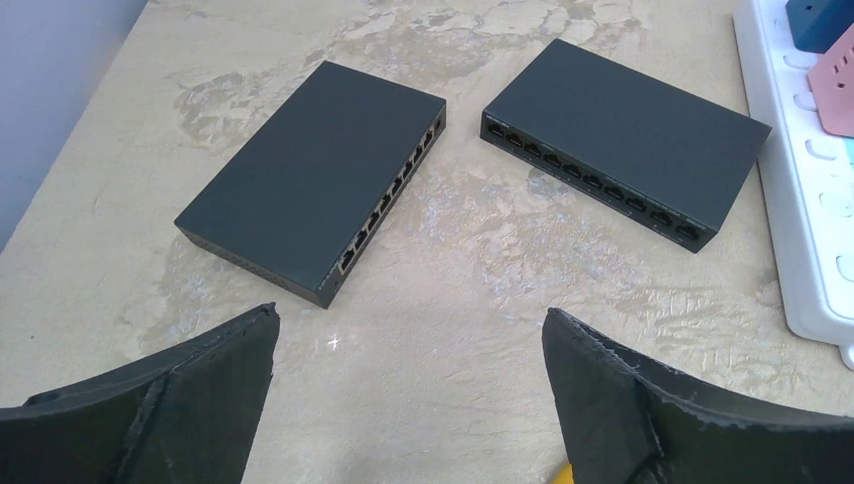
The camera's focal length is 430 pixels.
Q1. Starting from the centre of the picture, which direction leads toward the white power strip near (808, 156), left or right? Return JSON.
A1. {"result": "right"}

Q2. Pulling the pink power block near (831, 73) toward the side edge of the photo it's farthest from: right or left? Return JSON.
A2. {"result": "left"}

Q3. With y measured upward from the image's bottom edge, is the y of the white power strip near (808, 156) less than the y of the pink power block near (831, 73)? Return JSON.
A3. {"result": "yes"}

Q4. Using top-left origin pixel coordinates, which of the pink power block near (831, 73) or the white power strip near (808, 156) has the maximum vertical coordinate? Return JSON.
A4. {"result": "the white power strip"}

